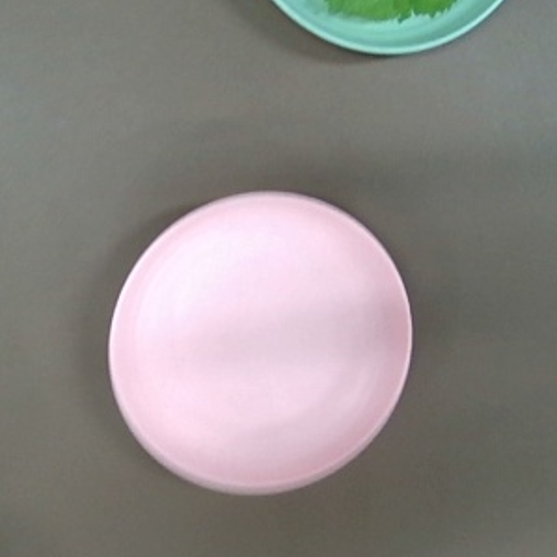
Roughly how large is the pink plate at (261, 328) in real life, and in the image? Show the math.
Real size ~ 20.2 cm
Opposite edges: (260, 192), (260, 492)
Apparent size = 492 - 192 = 300 px
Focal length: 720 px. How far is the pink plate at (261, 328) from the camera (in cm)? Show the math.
Distance from the camera = focal length * real size / apparent size = 720 * 20.2 / 300 = 48.5 cm
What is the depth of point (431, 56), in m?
0.466
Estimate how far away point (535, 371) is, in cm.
53.8
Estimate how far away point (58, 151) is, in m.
0.441
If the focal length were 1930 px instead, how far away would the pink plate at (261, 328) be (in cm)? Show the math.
Distance from the camera = focal length * real size / apparent size = 1930 * 20.2 / 300 = 130.0 cm
